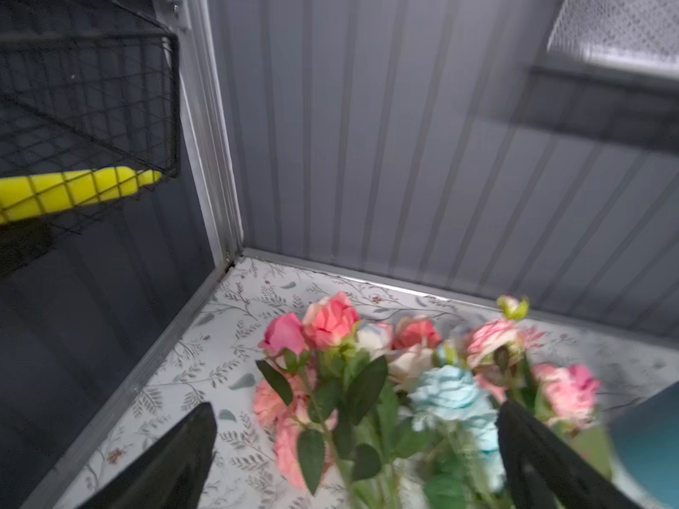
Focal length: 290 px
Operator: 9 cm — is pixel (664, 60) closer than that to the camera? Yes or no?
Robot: no
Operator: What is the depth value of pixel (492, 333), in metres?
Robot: about 0.337 m
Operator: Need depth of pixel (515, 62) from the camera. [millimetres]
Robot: about 328 mm
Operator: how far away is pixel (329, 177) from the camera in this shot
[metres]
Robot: about 0.472 m
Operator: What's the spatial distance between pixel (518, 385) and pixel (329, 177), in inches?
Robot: about 14.8 in
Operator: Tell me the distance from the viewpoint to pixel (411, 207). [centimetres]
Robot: about 46.6 cm
